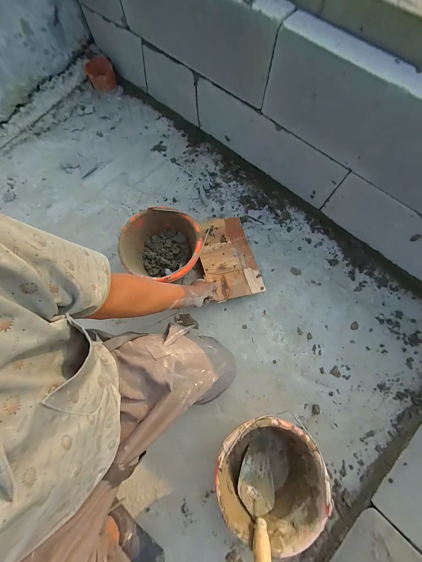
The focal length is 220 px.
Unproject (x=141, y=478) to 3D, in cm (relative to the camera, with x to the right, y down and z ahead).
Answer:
(-19.8, 56.0, 62.6)

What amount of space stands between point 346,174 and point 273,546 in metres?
0.916

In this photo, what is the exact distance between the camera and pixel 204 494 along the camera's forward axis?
0.611 metres

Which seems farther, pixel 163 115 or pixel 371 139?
pixel 163 115

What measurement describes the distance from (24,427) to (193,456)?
1.960 feet

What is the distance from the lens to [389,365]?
697mm

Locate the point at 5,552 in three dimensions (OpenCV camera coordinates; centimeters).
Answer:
(-18.8, 24.9, 20.2)

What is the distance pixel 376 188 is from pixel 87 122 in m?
1.126

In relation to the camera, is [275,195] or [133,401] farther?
[275,195]

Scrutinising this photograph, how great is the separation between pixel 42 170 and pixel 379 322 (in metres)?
1.377

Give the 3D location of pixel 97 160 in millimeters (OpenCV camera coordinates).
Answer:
(-470, -497, 912)

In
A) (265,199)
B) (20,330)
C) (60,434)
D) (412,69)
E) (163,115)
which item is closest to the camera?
(20,330)

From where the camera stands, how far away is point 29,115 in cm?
89.2

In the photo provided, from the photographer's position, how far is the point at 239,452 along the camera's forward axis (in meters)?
0.610

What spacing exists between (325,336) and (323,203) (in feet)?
1.499

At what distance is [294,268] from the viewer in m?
0.794

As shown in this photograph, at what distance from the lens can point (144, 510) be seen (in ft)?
1.966

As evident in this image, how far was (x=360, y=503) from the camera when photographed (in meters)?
0.576

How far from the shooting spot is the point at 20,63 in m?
0.821

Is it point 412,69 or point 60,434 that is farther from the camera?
point 412,69

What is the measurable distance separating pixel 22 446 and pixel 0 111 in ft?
3.921

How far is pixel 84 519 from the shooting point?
0.340 meters

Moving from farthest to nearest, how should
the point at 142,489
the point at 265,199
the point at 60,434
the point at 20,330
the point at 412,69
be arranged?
the point at 265,199 > the point at 142,489 > the point at 412,69 > the point at 60,434 > the point at 20,330
